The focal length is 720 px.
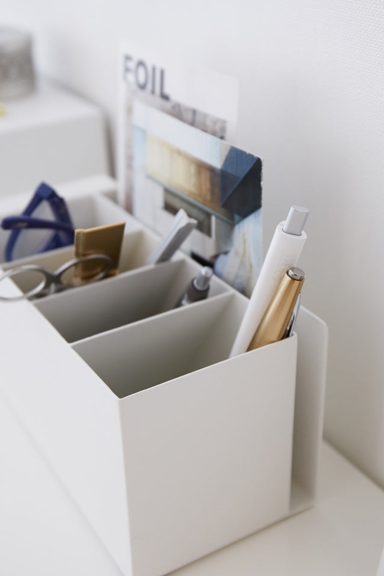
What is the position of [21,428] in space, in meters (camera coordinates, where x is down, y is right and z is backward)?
(0.11, -0.13, -0.55)

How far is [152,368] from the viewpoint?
0.47m

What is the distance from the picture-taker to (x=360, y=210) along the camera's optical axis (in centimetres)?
44

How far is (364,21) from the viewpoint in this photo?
0.40m

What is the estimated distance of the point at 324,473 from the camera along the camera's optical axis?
0.51 metres

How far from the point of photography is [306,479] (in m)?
0.48

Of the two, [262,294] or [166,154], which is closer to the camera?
[262,294]

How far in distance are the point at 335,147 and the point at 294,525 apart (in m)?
0.24

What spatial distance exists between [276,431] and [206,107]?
8.7 inches

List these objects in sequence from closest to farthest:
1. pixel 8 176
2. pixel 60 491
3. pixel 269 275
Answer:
1. pixel 269 275
2. pixel 60 491
3. pixel 8 176

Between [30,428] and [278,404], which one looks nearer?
[278,404]

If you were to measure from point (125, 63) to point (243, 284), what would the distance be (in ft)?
0.70

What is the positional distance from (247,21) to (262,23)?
2 centimetres

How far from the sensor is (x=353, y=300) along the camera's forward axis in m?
0.47

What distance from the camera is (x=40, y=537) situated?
1.51 feet

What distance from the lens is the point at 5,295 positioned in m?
0.50

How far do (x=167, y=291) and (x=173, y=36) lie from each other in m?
0.22

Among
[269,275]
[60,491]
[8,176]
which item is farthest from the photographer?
[8,176]

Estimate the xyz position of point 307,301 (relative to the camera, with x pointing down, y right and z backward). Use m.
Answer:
(0.01, 0.08, -0.52)

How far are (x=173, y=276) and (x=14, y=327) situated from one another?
118 millimetres

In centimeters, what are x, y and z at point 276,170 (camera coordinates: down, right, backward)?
(-8, 6, -51)

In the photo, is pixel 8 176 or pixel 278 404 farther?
pixel 8 176

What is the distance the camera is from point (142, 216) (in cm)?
59
